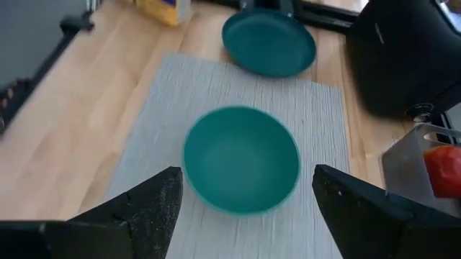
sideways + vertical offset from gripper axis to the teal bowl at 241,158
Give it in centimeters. right 0.9 cm, down 10.7 cm
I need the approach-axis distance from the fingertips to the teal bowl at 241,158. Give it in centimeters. approx. 22.1 cm
